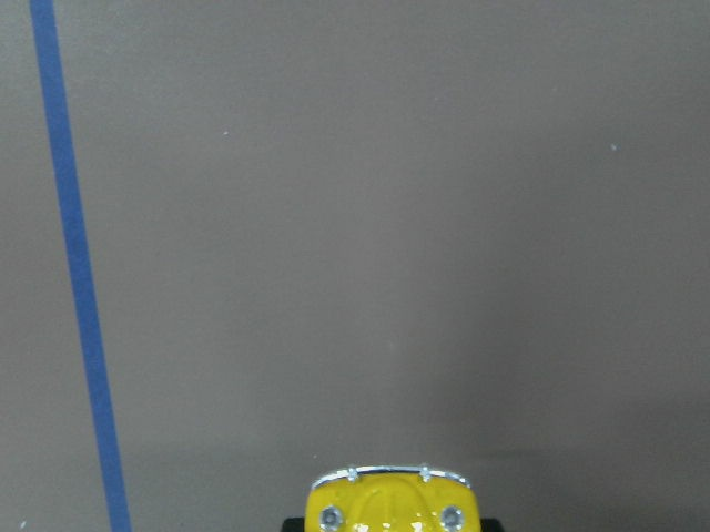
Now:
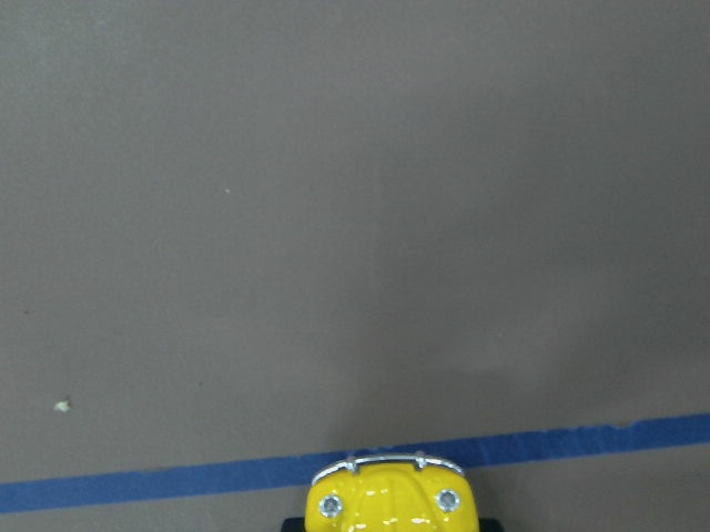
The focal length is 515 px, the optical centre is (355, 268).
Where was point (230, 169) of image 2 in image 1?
[315, 432]
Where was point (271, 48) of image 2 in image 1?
[345, 354]
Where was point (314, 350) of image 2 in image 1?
out of view
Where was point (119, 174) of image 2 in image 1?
[239, 433]
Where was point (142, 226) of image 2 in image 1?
[255, 466]
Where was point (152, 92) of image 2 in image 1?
[262, 380]
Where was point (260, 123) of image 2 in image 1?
[336, 403]
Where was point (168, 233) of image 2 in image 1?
[272, 471]
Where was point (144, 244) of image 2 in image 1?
[256, 477]
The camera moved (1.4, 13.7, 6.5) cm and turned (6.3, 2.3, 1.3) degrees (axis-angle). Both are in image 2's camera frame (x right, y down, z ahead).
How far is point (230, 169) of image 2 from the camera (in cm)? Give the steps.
In image 1: (315, 432)
Lens distortion: small
Corrected for the turn = (315, 432) rotated by (-6.3, -2.3, -1.3) degrees = (297, 499)
Shift in y = 499 - 169 = 330 px
Pixels from centre = 499 - 268 = 231 px
Depth = (focal length * move down - pixels from centre * move ahead) / shift = (515 * 13.7 - 231 * 6.5) / 330 = (7055.5 - 1501.5) / 330 = 5554 / 330 = 16.8 cm
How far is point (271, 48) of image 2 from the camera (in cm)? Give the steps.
In image 1: (345, 354)
Lens distortion: small
Corrected for the turn = (345, 354) rotated by (-6.3, -2.3, -1.3) degrees = (326, 414)
Shift in y = 414 - 48 = 366 px
Pixels from centre = 414 - 268 = 146 px
Depth = (focal length * move down - pixels from centre * move ahead) / shift = (515 * 13.7 - 146 * 6.5) / 366 = (7055.5 - 949) / 366 = 6106.5 / 366 = 16.7 cm
